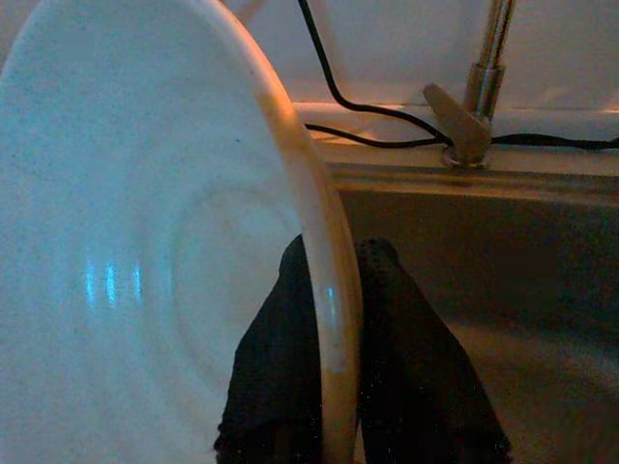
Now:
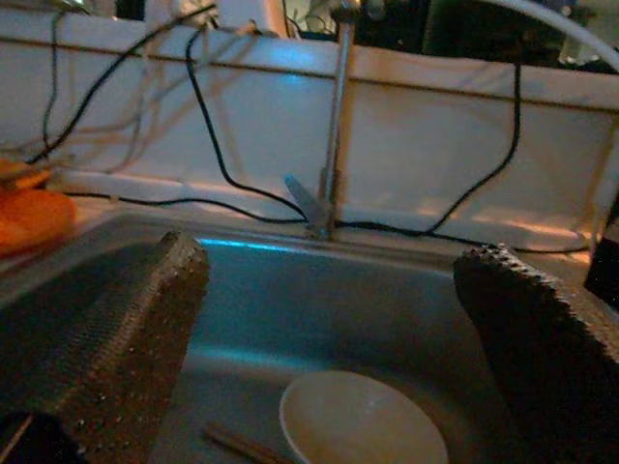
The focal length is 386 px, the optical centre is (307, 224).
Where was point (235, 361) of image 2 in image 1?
hidden
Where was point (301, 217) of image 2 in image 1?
[431, 135]
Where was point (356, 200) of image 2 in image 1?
[507, 104]
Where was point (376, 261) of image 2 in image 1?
[557, 198]
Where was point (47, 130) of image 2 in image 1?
hidden
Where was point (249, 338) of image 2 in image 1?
hidden
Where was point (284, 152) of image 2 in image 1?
[407, 44]
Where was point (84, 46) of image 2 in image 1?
out of view
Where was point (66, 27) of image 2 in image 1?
out of view
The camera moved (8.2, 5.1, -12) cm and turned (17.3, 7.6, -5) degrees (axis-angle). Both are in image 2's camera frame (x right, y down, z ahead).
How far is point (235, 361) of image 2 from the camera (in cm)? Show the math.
Same point in image 1: hidden, so can't triangulate
Depth by eye ≈ 47.6 cm
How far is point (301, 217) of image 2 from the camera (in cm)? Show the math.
Same point in image 1: (431, 135)
Lens distortion: small
Corrected for the turn = (431, 135) rotated by (-17.3, -7.6, 5) degrees = (376, 262)
Disparity in x = 376 - 301 = 75 px
Pixels from centre = 376 - 307 = 69 px
Depth = (focal length × move right - pixels from centre × move ahead) / disparity = (386 × 8.2 - 69 × (-12)) / 75 = (3165.2 - (-828)) / 75 = 3993.2 / 75 = 53.2 cm
